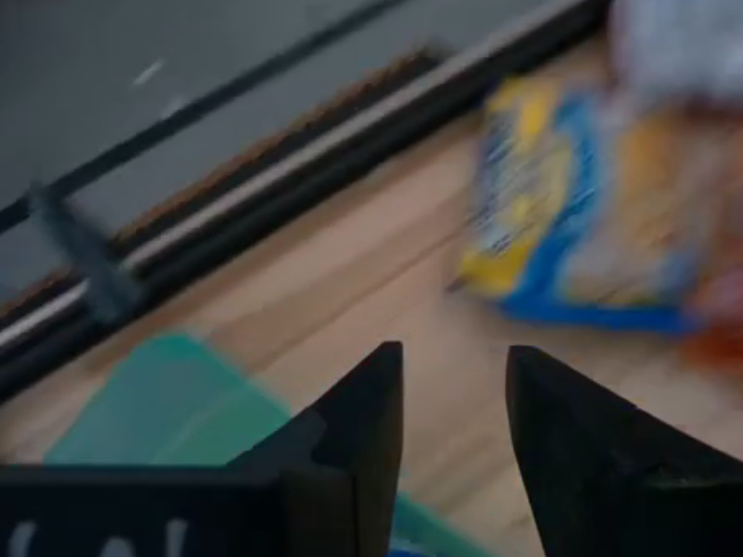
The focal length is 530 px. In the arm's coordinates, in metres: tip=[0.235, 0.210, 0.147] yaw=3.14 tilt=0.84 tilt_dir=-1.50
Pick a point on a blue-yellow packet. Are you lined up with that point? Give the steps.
Blue-yellow packet: at (543, 208)
Where the gripper would land if lowered vertically: (467, 477)
Offset right in the picture ≈ 0.046 m
Offset up in the picture ≈ 0.124 m
Picture right, in the arm's axes = (cos(yaw), sin(yaw)) = (cos(3.14), sin(3.14)) = (-1.000, 0.002)
Picture up, in the arm's axes = (-sin(yaw), cos(yaw)) = (-0.002, -1.000)
Move = offset right * picture right + offset up * picture up = 0.046 * (-1.000, 0.002) + 0.124 * (-0.002, -1.000) = (-0.046, -0.124) m
Goal = tip + move = (0.235, 0.210) + (-0.046, -0.124) = (0.189, 0.086) m
Distance to move = sqrt((-0.046)^2 + (-0.124)^2) = 0.132 m
Lined up (within 0.02 m)? 0.132 >= 0.02, so no
